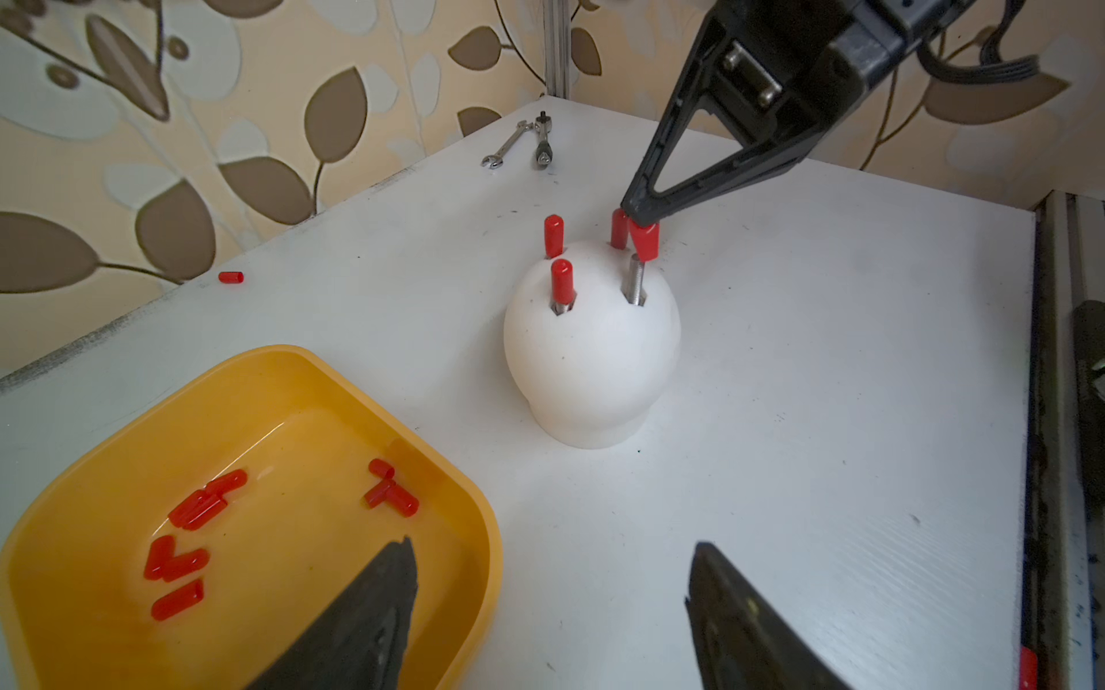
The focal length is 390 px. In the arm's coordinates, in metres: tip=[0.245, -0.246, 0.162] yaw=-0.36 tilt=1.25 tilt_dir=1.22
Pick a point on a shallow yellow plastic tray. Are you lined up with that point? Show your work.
Shallow yellow plastic tray: pixel (270, 415)
Where the gripper would land if lowered straight down: (565, 660)
Error right in the picture ≈ -0.214 m
Error up in the picture ≈ 0.135 m
Picture right, in the arm's axes = (cos(yaw), sin(yaw)) = (cos(-0.36), sin(-0.36)) = (0.936, -0.352)
Picture up, in the arm's axes = (-sin(yaw), cos(yaw)) = (0.352, 0.936)
Move = error right * picture right + error up * picture up = -0.214 * (0.936, -0.352) + 0.135 * (0.352, 0.936) = (-0.153, 0.202) m
Target = tip + move = (0.245, -0.246) + (-0.153, 0.202) = (0.092, -0.044) m
Length of the move = sqrt((-0.153)^2 + 0.202^2) = 0.253 m
Lined up (within 0.02 m)? 0.253 >= 0.02, so no
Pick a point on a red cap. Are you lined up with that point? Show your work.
Red cap: pixel (561, 267)
Where the gripper would land if lowered straight down: (565, 660)
Error right in the picture ≈ 0.006 m
Error up in the picture ≈ 0.135 m
Picture right, in the arm's axes = (cos(yaw), sin(yaw)) = (cos(-0.36), sin(-0.36)) = (0.936, -0.352)
Picture up, in the arm's axes = (-sin(yaw), cos(yaw)) = (0.352, 0.936)
Move = error right * picture right + error up * picture up = 0.006 * (0.936, -0.352) + 0.135 * (0.352, 0.936) = (0.053, 0.124) m
Target = tip + move = (0.245, -0.246) + (0.053, 0.124) = (0.298, -0.122) m
Length of the move = sqrt(0.053^2 + 0.124^2) = 0.135 m
Lined up (within 0.02 m)? 0.135 >= 0.02, so no
